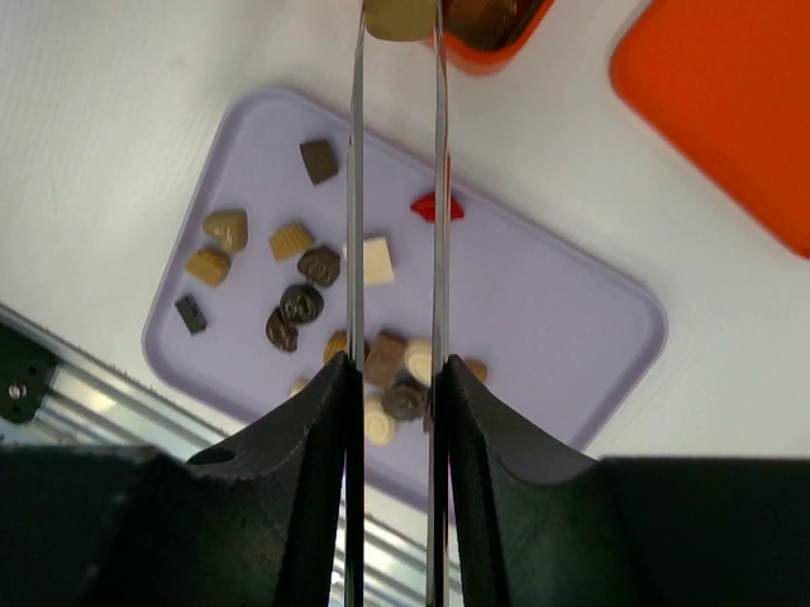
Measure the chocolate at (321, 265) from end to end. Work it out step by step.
Real size ≈ 2.5 cm
Edges: (307, 251), (335, 280)
Size in the image = √((335 - 307)² + (280 - 251)²) = 40 px
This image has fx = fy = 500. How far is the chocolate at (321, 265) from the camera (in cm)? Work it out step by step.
Distance from the camera = focal length · real size / size in the image = 500 · 2.5 / 40 = 31.2 cm
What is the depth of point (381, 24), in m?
0.186
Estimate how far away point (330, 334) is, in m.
0.341
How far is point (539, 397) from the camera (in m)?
0.344
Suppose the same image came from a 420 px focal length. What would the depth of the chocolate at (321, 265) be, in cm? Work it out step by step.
Distance from the camera = focal length · real size / size in the image = 420 · 2.5 / 40 = 26.2 cm
